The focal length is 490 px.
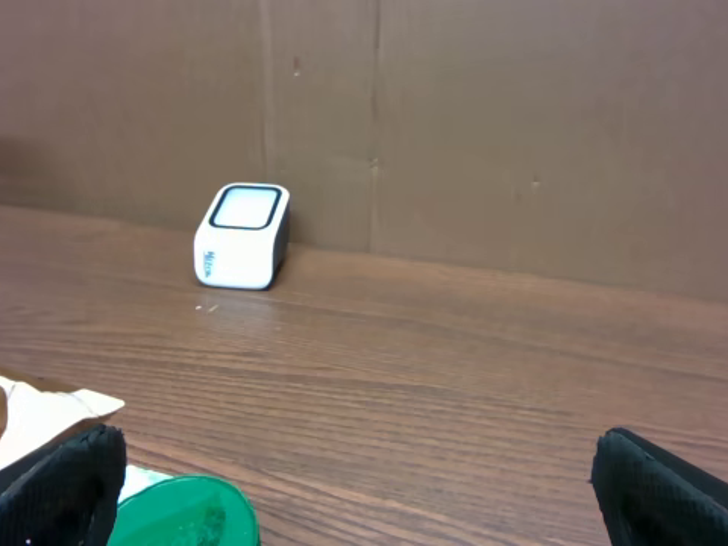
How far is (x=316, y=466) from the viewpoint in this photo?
12.81 inches

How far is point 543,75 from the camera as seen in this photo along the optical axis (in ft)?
1.683

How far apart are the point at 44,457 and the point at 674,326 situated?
564 millimetres

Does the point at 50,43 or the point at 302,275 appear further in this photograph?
the point at 50,43

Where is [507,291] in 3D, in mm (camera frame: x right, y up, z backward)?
(164, -22, -563)

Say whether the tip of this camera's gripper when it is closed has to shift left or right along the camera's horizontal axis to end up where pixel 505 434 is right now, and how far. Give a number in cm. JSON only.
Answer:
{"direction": "right", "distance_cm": 10.4}

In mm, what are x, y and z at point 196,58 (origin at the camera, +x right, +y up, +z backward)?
(-213, 273, -619)

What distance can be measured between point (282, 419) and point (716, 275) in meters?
0.498

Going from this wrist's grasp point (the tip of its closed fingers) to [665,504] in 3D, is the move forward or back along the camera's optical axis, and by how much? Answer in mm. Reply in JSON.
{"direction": "back", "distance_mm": 21}

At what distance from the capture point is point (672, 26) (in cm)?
46.5

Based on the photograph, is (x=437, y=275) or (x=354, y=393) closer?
(x=354, y=393)

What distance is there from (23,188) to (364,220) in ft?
1.950

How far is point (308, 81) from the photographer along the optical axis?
58.8 cm

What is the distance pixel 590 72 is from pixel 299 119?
332mm

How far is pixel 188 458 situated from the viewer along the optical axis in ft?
1.074

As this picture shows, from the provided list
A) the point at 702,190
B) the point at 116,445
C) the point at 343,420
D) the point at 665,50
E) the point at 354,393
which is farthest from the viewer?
the point at 702,190

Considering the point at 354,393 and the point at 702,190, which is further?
the point at 702,190

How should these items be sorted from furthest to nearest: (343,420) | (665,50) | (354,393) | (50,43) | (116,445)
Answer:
(50,43) → (665,50) → (354,393) → (343,420) → (116,445)

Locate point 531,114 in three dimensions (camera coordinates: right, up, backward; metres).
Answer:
(0.182, 0.172, -0.531)

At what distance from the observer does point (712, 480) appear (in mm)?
71

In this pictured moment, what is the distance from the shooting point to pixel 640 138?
20.13 inches

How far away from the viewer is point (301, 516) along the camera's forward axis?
0.290 meters

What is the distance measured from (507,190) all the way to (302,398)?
344 millimetres

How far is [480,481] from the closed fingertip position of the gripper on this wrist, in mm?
256

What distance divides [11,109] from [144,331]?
0.532 metres

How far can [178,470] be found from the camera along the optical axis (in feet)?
1.043

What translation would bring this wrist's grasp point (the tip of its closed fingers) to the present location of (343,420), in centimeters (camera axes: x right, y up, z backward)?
(-1.4, -7.5, -27.0)
